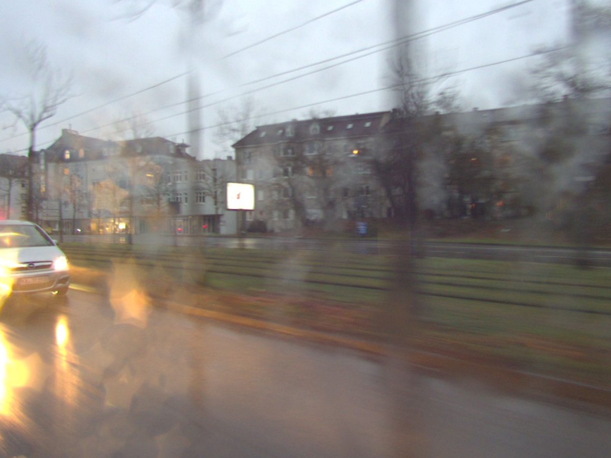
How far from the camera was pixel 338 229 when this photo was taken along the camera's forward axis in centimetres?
3814

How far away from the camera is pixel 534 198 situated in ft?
93.6

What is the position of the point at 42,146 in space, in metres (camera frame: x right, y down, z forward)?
(-39.98, -12.30, 70.04)

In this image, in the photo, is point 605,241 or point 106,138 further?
point 106,138

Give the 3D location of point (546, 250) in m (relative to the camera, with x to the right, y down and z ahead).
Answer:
(11.45, 0.99, 21.29)

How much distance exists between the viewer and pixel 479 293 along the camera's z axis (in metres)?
8.53

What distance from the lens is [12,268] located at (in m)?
9.42

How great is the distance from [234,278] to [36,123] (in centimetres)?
1019

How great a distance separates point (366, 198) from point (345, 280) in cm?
2848

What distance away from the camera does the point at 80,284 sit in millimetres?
10440

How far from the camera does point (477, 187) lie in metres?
32.3

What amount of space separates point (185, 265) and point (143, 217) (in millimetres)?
62008

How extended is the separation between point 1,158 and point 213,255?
1312 inches

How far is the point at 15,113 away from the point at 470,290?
52.0 ft

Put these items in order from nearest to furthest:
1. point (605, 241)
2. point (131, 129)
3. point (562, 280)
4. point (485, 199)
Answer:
point (562, 280) → point (605, 241) → point (131, 129) → point (485, 199)

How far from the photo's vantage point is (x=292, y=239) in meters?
40.7

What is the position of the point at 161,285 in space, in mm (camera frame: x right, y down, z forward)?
(-3015, 1152, 9699)

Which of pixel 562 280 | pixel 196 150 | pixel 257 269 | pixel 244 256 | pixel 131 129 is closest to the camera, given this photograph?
pixel 196 150

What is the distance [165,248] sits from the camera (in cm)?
2755

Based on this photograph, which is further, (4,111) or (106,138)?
(106,138)

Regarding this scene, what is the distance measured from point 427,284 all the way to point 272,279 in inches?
149

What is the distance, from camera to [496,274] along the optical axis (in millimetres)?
11448
